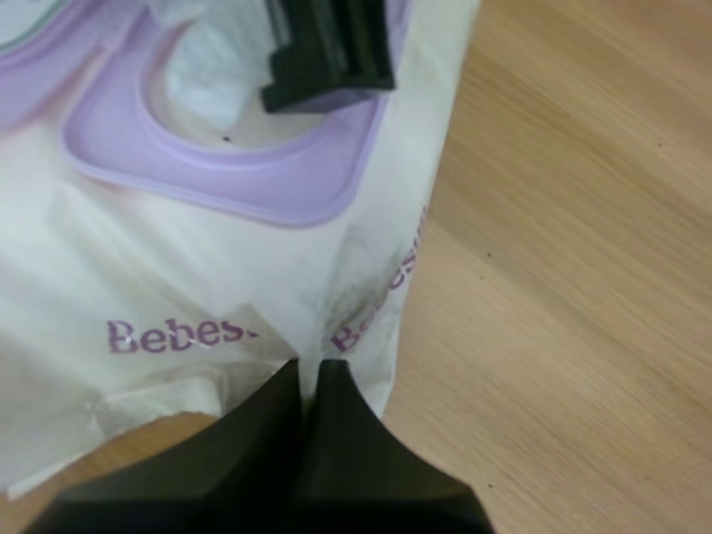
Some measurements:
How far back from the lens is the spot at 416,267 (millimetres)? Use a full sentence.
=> The distance between the lens and the spot at 416,267 is 181 millimetres.
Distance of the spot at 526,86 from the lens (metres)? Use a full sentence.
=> The distance from the camera to the spot at 526,86 is 0.247 metres.
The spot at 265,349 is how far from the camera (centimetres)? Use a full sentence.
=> In this image, the depth of the spot at 265,349 is roughly 14.5 centimetres.
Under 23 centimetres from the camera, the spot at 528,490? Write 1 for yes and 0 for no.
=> 1
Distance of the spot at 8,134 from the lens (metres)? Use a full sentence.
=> In this image, the depth of the spot at 8,134 is roughly 0.155 metres.
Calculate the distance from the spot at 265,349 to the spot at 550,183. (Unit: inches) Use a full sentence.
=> distance from the spot at 265,349 to the spot at 550,183 is roughly 6.5 inches
